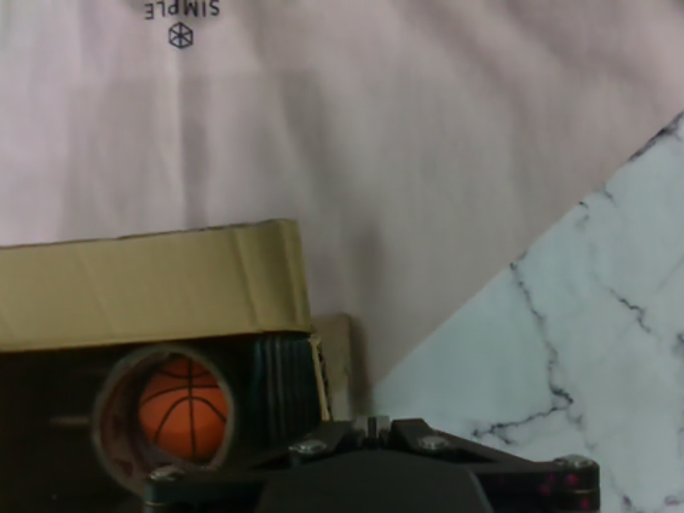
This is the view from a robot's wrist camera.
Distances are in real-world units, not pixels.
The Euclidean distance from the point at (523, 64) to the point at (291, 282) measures 247 mm.
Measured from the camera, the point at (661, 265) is 412 mm away.
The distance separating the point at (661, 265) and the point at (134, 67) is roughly 379 mm.
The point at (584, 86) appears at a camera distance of 422 mm.
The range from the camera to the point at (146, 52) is 452 mm.
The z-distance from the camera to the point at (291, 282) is 282 mm.
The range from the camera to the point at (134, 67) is 452 mm.
